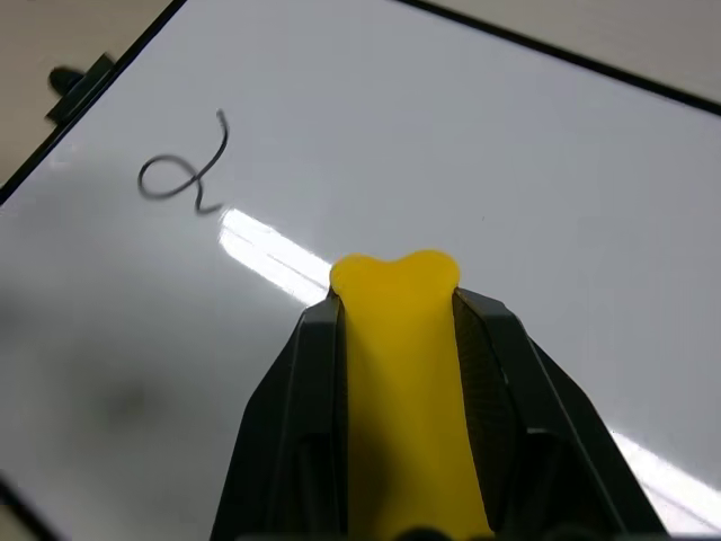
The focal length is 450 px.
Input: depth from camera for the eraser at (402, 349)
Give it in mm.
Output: approximately 94 millimeters
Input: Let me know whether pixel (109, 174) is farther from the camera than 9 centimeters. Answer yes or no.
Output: yes
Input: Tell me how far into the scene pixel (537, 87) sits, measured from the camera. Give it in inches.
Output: approximately 5.8 inches
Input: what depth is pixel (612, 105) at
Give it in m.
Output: approximately 0.142 meters
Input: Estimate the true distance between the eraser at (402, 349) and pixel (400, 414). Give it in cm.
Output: approximately 1.3 centimeters
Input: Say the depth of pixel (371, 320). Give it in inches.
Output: approximately 3.8 inches
